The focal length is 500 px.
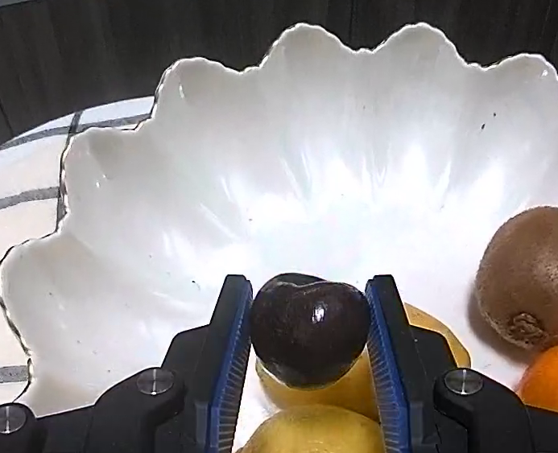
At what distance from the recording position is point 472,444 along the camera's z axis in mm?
63

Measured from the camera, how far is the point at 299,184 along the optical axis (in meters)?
0.246

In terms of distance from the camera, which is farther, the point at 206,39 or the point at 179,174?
the point at 206,39

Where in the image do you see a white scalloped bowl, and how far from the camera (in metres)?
(354, 117), 0.247 metres

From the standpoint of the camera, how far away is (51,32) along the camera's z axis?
0.644m

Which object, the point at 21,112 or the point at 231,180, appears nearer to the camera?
the point at 231,180

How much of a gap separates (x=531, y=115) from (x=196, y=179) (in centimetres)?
17.1

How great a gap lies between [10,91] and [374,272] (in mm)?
733

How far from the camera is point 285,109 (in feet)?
0.784

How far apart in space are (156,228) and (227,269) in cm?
3.8

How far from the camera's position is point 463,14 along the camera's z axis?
0.697 m

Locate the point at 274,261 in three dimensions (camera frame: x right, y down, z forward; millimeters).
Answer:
(-2, 17, 231)

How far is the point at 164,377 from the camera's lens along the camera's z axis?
0.263 ft

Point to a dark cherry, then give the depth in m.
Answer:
(308, 329), 0.103 m

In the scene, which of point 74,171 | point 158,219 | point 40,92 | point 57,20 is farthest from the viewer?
point 40,92

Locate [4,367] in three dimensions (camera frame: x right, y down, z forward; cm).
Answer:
(-12.8, 6.9, 19.9)

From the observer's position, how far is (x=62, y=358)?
0.512ft

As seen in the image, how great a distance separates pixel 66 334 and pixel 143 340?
35mm

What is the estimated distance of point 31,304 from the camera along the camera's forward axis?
154 millimetres
